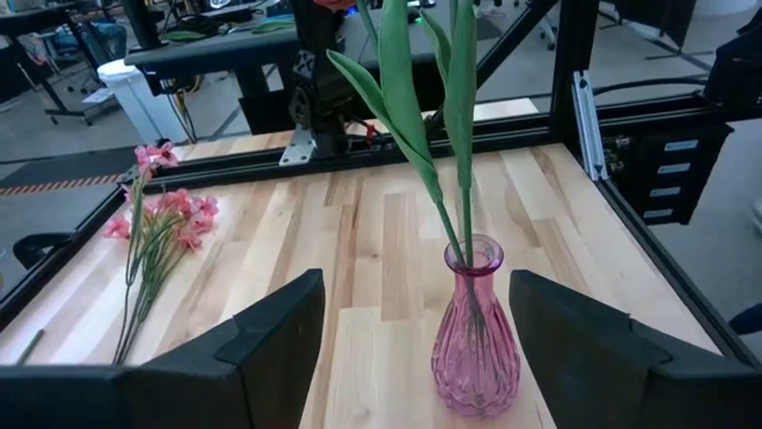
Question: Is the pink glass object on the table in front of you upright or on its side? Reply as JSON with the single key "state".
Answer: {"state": "upright"}

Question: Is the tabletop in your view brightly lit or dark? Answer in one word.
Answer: Bright

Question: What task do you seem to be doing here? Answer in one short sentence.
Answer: I seem to be arranging flowers in a vase.

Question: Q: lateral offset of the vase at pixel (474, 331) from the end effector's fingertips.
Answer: 4.9 centimeters right

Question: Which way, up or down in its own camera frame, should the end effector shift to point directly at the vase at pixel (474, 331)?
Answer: down

